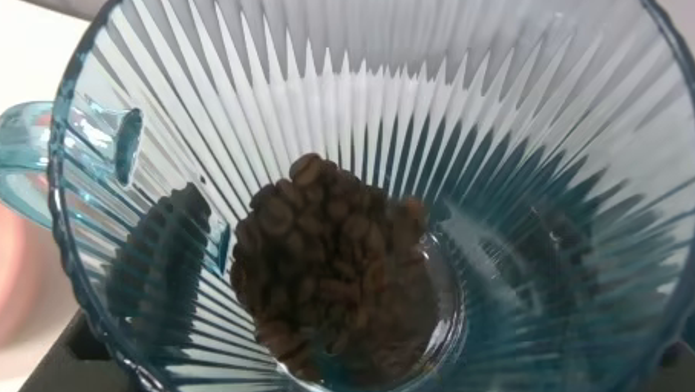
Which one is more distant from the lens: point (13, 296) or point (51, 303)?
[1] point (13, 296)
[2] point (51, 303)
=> 2
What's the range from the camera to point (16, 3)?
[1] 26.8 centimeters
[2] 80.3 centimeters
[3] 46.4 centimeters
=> 3
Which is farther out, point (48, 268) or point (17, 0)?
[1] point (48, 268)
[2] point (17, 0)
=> 2
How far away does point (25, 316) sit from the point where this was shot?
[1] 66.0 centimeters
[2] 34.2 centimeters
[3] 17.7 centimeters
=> 2
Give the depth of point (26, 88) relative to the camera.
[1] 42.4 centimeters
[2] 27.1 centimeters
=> 1
